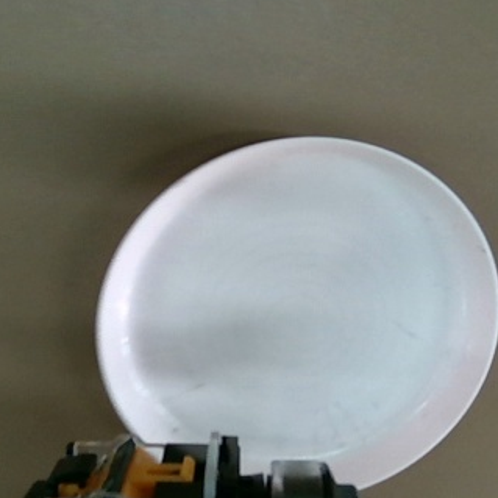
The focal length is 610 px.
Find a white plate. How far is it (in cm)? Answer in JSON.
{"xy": [300, 300], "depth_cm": 28.9}
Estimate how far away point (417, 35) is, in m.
0.249
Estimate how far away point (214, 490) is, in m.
0.133
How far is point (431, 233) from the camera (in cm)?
27.7
